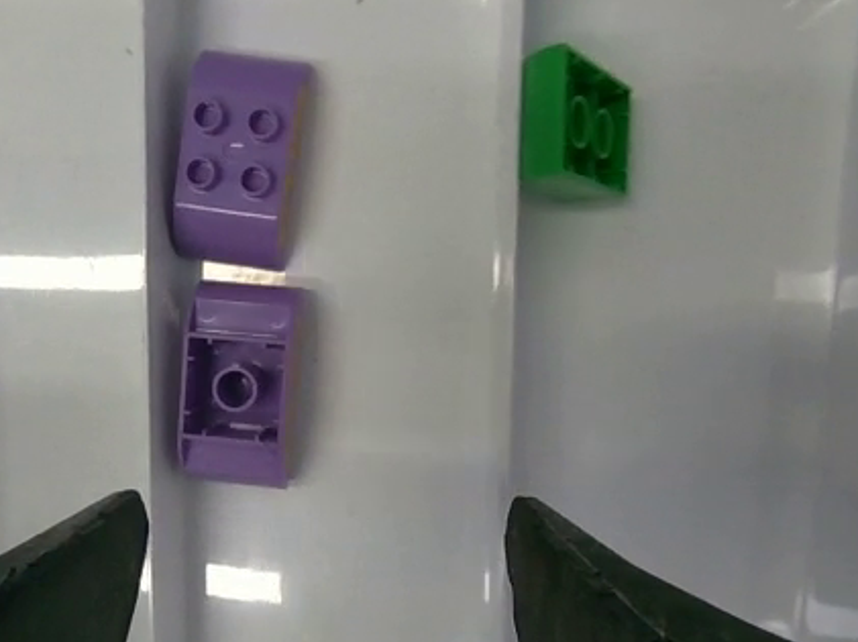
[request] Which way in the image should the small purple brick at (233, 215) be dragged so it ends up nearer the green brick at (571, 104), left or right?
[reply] right
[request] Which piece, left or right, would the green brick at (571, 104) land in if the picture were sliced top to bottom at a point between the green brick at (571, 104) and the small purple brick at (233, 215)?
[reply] right
